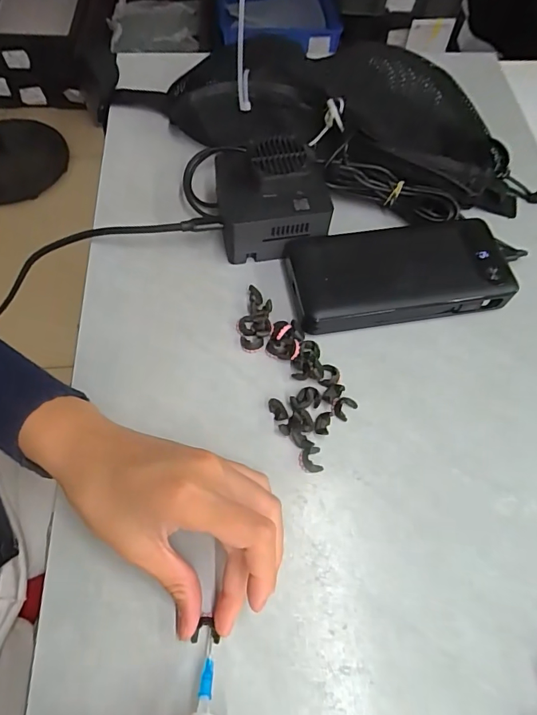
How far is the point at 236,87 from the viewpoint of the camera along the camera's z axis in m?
0.370

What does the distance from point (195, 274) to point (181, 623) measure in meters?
0.231

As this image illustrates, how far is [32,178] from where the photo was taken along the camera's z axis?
1.460 metres

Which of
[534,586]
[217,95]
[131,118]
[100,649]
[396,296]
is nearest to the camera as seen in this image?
[100,649]

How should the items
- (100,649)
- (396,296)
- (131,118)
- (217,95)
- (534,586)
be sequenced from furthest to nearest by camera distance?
(131,118), (217,95), (396,296), (534,586), (100,649)

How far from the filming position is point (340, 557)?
257mm

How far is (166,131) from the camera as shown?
0.417m

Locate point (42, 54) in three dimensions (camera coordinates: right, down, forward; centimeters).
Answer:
(-73.1, -97.8, 146.6)

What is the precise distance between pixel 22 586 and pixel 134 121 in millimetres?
444

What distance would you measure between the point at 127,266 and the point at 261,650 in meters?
0.269

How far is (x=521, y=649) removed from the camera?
24.0cm

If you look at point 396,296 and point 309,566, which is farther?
point 396,296

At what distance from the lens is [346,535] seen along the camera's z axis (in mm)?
263

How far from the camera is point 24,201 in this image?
141.4cm

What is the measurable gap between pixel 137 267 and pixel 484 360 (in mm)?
260

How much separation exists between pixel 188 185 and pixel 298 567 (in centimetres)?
29.9

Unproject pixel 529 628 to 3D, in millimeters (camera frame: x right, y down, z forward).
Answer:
(143, 149, 246)

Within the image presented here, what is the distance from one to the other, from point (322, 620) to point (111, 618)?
11.3cm

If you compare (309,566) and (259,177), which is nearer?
(309,566)

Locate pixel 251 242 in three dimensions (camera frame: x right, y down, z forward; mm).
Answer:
(-13, -84, 332)

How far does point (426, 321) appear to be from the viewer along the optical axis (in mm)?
332

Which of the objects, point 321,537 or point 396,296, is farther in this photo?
point 396,296

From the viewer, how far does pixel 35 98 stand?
5.088 ft
